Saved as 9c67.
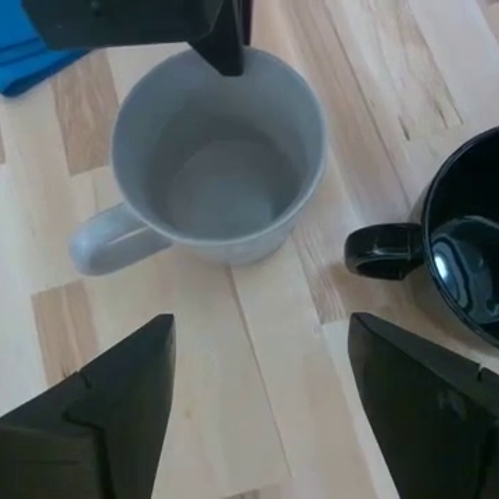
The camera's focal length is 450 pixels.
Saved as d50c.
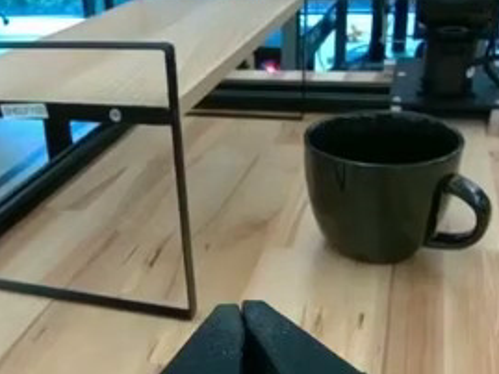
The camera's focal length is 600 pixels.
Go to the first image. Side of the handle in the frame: left.
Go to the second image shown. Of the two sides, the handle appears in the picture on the right.
